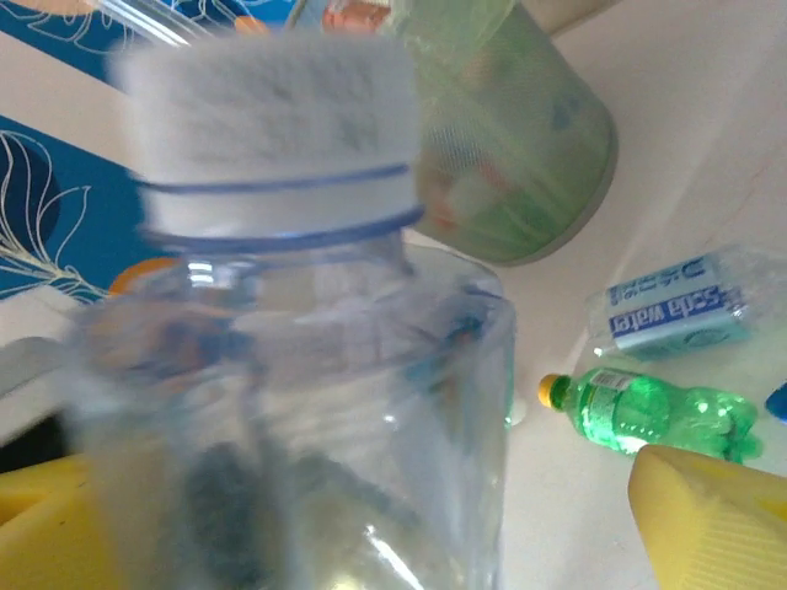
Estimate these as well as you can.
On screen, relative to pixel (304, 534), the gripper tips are higher.
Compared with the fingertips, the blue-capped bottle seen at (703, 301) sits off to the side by 0.205 m right.
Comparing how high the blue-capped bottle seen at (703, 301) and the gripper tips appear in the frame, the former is higher.
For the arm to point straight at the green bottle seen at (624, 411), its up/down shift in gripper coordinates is 0.151 m down.
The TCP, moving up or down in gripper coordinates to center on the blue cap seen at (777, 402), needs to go 0.114 m down.
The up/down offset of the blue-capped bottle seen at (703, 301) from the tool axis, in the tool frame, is 0.076 m down.
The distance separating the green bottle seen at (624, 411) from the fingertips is 0.294 m.
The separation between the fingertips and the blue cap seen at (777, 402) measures 0.302 m.
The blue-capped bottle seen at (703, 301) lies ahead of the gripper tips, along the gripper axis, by 0.217 m.
